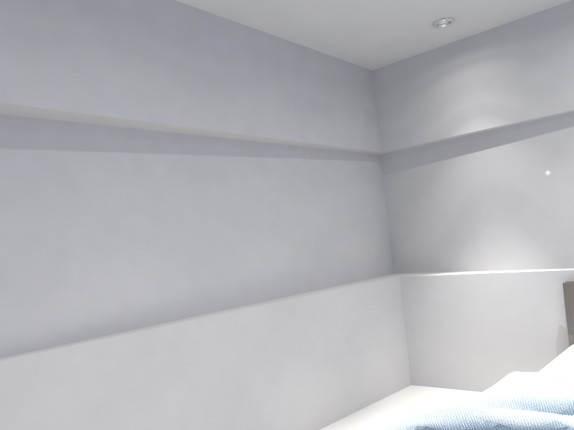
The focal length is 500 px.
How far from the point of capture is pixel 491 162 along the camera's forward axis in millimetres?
3896

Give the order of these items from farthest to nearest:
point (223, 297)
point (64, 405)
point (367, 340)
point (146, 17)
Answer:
1. point (367, 340)
2. point (223, 297)
3. point (146, 17)
4. point (64, 405)

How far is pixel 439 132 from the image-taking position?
409 centimetres

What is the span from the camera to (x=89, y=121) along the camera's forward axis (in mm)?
2559

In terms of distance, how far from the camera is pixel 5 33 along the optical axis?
7.14 ft

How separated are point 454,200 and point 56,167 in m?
3.03

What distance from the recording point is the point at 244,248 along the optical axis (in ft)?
10.7

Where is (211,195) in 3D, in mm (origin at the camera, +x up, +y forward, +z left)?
(121, 3117, 476)

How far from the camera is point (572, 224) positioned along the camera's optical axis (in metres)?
3.52

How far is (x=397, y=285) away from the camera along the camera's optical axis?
13.6 feet

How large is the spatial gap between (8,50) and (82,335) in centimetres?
136

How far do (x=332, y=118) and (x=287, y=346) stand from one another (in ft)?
5.95

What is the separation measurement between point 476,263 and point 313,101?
184cm

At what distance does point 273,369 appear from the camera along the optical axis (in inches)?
124

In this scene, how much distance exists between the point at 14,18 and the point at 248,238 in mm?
1784

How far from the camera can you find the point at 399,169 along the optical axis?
4.46m

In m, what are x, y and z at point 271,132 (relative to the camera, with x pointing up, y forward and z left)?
(0.56, 3.39, 0.11)

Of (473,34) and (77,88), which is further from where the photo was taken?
(473,34)

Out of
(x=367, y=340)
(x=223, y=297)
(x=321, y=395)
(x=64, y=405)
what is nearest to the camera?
(x=64, y=405)

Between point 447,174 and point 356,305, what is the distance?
1368 millimetres

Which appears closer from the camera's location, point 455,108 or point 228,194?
point 228,194

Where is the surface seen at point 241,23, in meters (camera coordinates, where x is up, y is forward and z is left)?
(1.27, 3.28, 0.30)

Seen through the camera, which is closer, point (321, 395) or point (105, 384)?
point (105, 384)
